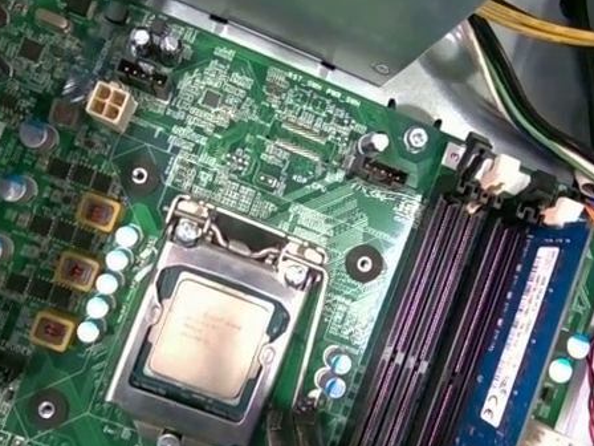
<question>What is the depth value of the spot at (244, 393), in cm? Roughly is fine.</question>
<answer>About 16cm.</answer>
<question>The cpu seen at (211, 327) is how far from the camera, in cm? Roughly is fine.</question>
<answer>About 15cm.</answer>
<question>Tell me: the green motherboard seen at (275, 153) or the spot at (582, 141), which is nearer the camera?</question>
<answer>The green motherboard seen at (275, 153).</answer>
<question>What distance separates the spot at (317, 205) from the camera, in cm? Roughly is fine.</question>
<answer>About 17cm.</answer>
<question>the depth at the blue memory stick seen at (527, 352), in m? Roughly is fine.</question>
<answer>About 0.15m.</answer>
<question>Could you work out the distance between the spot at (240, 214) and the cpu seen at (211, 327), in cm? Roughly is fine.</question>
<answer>About 4cm.</answer>
